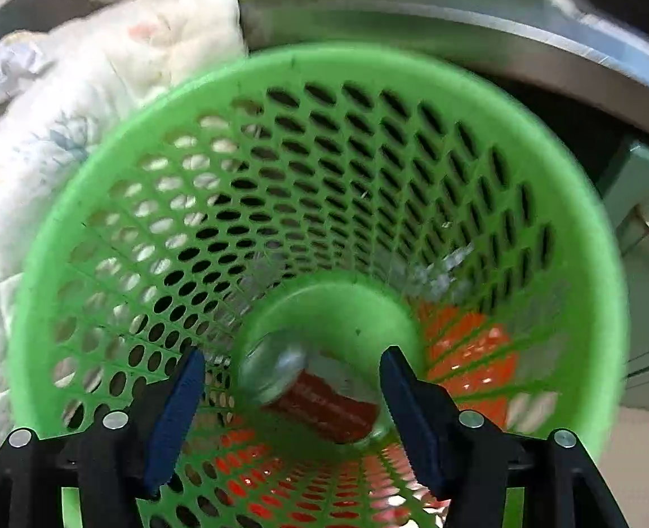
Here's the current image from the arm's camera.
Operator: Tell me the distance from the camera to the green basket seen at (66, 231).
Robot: 149 millimetres.
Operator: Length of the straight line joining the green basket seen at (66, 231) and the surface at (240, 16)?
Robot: 166 millimetres.
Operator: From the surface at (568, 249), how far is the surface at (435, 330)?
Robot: 194 millimetres.
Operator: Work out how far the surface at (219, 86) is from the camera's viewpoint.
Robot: 184 millimetres.
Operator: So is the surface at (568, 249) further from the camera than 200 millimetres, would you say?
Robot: No.
